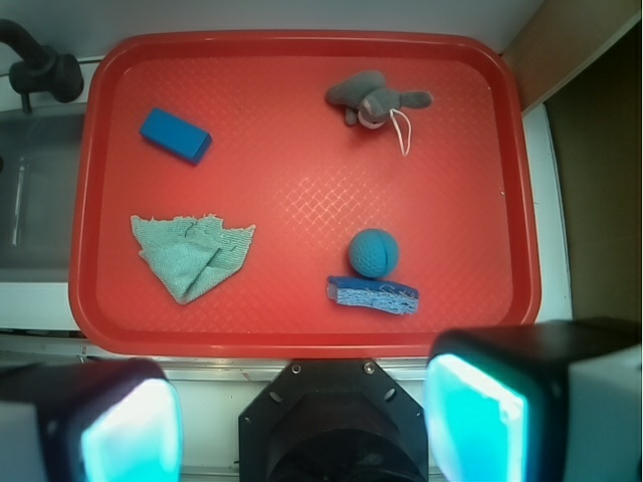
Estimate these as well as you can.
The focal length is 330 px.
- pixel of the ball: 375,253
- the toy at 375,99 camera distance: 26 centimeters.
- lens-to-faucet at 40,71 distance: 28 centimeters.
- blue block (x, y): 176,135
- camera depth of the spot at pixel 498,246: 29 centimeters.
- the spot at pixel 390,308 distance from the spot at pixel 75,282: 27 centimeters.
